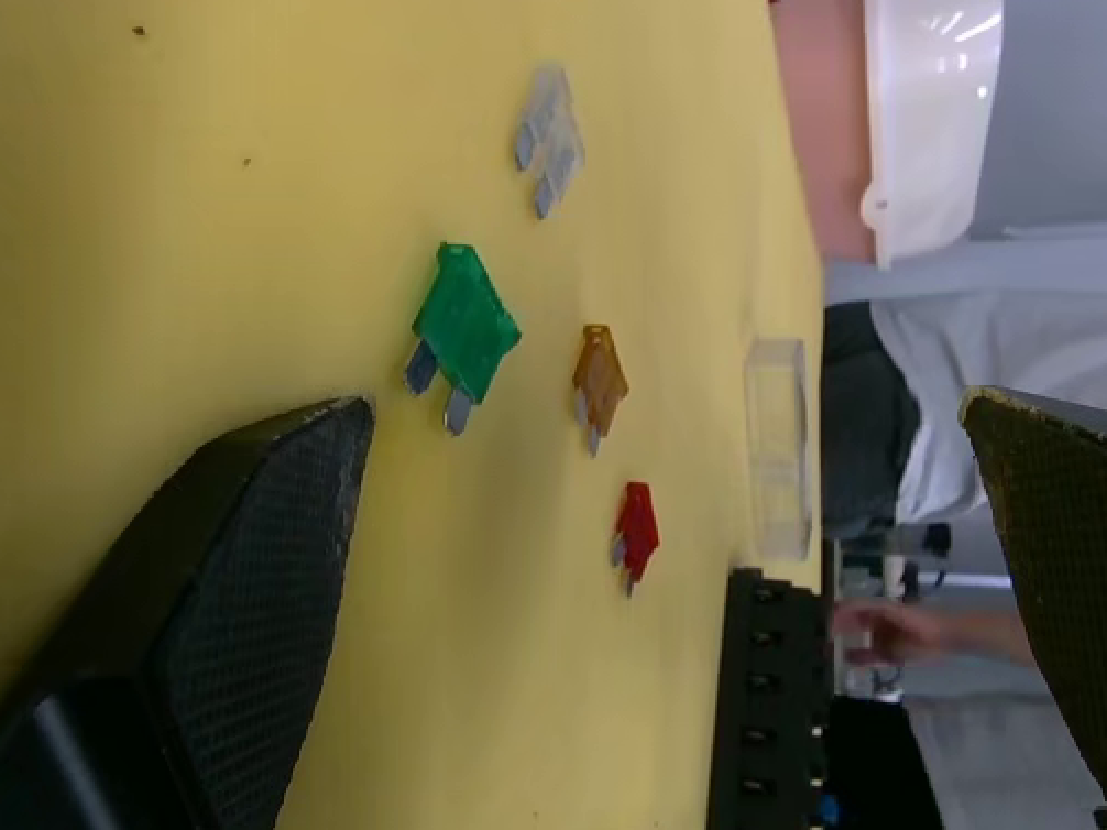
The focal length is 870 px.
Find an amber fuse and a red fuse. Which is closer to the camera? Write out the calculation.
Amber fuse: at (597, 377), depth ≈ 16.2 cm
Red fuse: at (637, 527), depth ≈ 18.6 cm
Depths: 16.2 < 18.6
Answer: amber fuse
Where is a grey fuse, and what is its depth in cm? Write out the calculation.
Location: (549, 137)
Edges: (549, 64), (549, 214)
Apparent span = 214 - 64 = 150 px
Real span ≈ 2.6 cm
Distance from the camera = focal length * real span / apparent span = 870 * 2.6 / 150 = 15.1 cm
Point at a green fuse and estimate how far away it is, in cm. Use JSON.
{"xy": [465, 322], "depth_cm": 11.2}
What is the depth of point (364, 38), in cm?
9.9
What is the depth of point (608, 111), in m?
0.18
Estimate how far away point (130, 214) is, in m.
0.07
